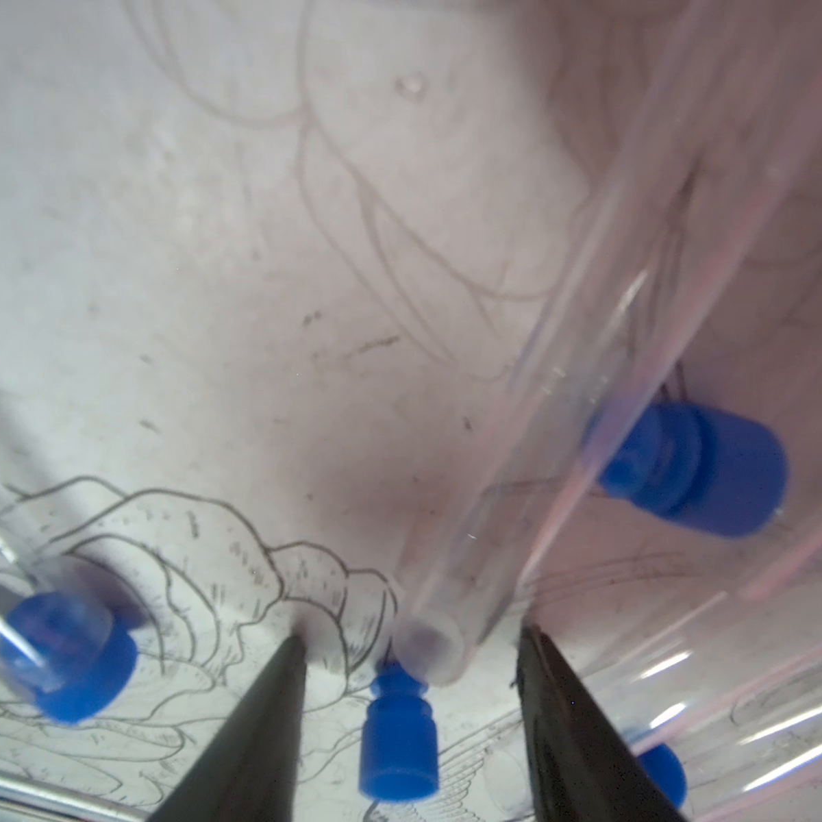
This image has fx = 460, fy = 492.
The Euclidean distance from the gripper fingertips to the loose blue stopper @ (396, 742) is 0.5 in.
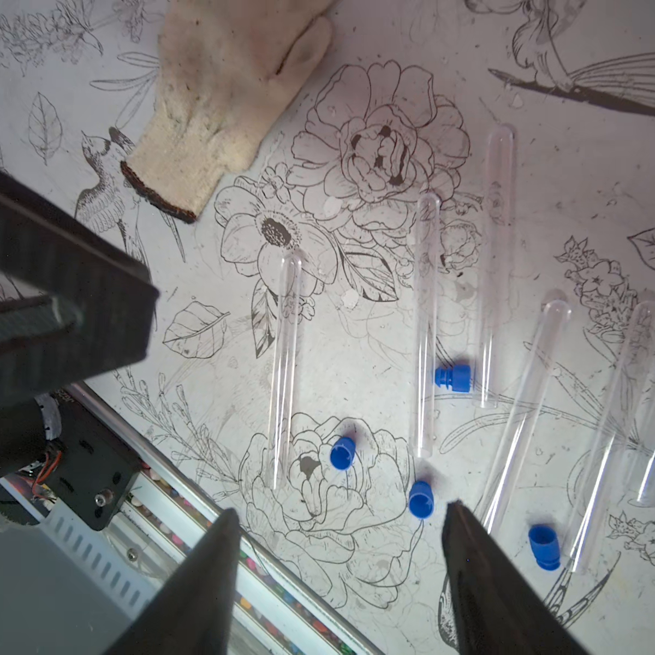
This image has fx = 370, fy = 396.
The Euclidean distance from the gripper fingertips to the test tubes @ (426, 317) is 6.0 in.
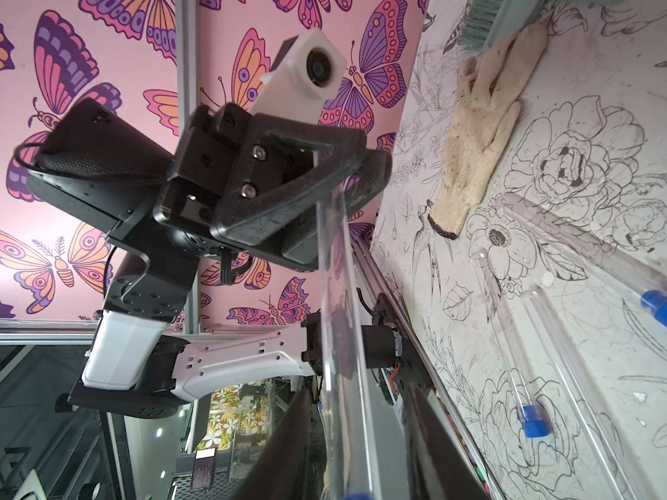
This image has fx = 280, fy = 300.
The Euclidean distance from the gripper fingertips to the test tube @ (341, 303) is 1.3 in.
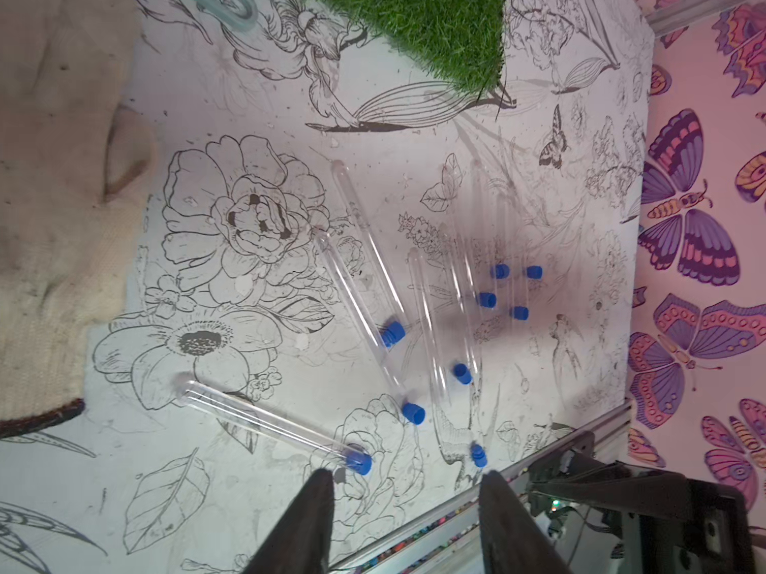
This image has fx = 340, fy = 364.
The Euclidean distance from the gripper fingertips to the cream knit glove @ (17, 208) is 8.1 in.
